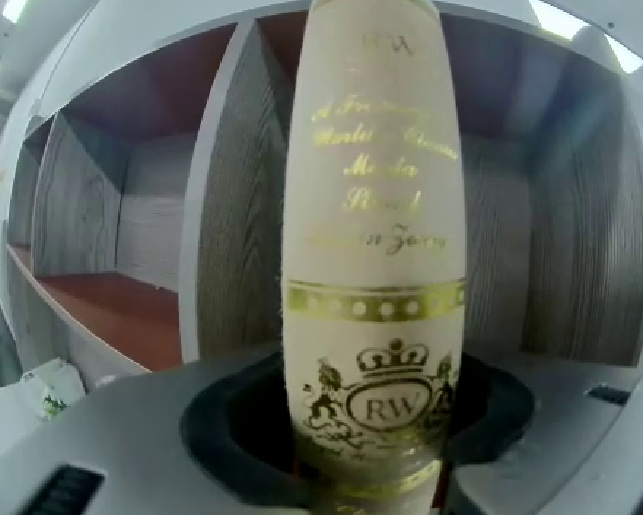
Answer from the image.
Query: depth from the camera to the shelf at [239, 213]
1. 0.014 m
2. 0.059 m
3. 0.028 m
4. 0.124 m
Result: 4
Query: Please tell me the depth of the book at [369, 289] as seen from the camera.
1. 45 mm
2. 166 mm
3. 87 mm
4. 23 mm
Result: 1
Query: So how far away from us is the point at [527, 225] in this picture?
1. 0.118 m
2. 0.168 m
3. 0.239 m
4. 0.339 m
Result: 2
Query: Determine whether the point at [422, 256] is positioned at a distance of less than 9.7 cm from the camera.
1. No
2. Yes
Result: 2
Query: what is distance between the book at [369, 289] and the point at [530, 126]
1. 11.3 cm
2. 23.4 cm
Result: 2
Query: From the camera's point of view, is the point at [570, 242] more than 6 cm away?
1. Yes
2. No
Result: 1
